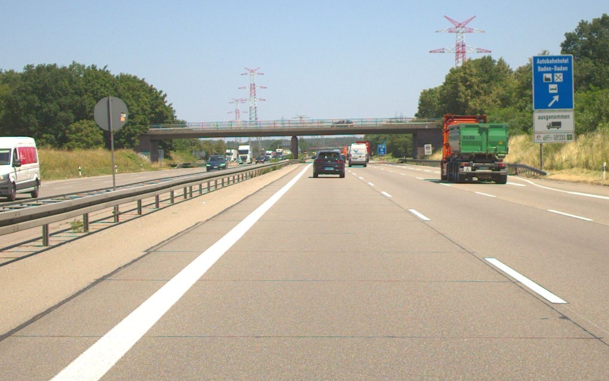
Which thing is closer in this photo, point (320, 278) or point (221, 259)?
point (320, 278)

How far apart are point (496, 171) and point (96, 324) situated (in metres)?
60.1

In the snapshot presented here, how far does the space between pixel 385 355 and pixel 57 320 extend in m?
3.48

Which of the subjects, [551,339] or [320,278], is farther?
[320,278]

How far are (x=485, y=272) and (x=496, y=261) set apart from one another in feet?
5.58

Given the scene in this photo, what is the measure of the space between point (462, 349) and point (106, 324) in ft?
11.0

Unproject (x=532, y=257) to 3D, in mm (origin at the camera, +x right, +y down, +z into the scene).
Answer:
(3321, 966, 20281)

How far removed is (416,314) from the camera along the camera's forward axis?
13.1 m

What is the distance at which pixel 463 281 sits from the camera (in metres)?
16.6

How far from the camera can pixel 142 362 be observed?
10146 mm

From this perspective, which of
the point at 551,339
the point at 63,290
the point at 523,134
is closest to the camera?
the point at 551,339

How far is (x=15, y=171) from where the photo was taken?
55.3 m

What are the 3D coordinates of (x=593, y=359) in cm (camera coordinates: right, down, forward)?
(216, 125, 1042)

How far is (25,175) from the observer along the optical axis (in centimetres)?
5558

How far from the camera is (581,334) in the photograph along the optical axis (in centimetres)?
1183

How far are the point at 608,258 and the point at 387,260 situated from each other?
10.7 ft

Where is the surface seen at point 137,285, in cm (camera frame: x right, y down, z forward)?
(-188, 106, 1588)

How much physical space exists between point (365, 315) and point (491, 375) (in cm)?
349

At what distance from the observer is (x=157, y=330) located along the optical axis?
1197 cm

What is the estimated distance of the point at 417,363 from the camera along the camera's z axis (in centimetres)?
1017

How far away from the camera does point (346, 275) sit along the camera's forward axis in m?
17.4

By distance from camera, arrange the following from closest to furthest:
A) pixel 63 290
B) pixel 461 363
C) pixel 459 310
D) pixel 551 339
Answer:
1. pixel 461 363
2. pixel 551 339
3. pixel 459 310
4. pixel 63 290

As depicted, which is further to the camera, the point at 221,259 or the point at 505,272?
the point at 221,259
